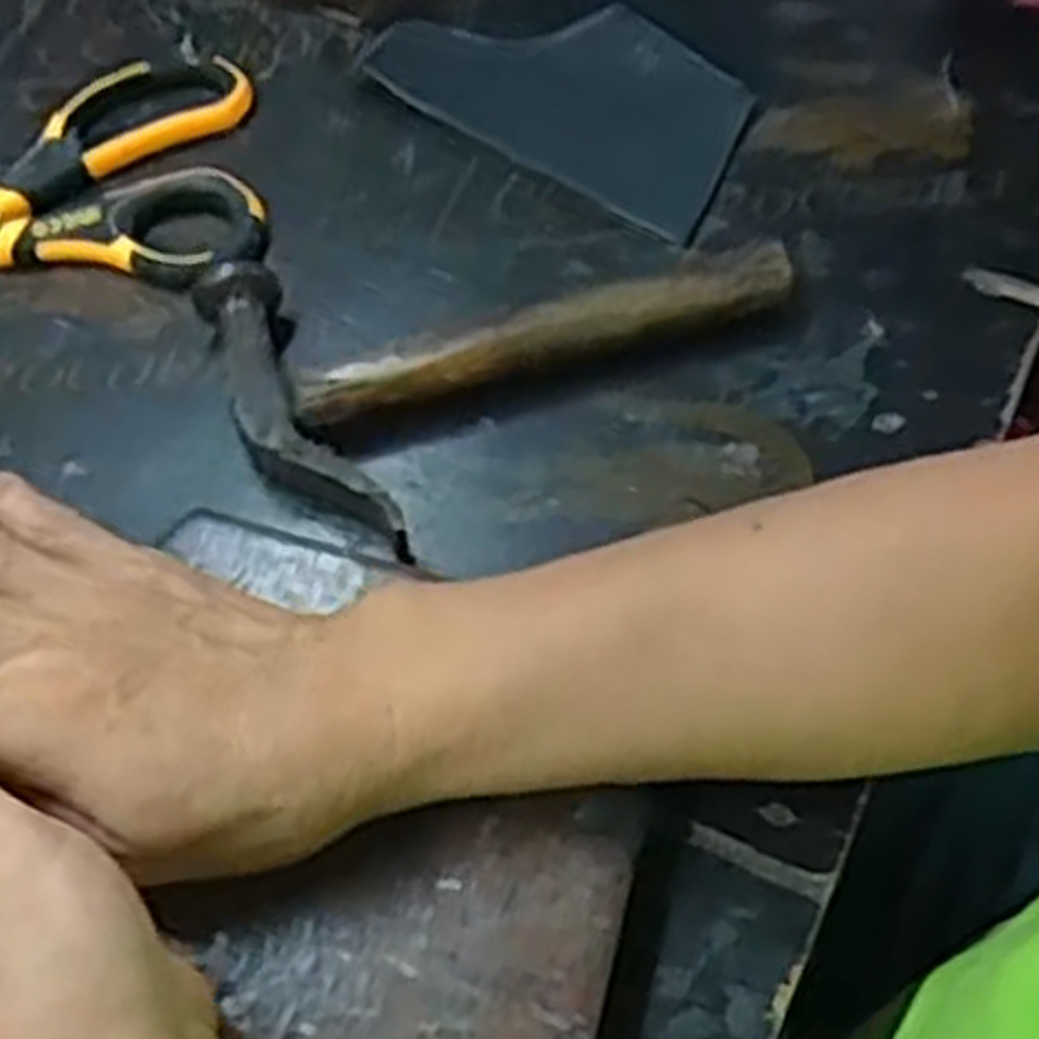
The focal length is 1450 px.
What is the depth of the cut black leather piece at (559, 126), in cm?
54.0
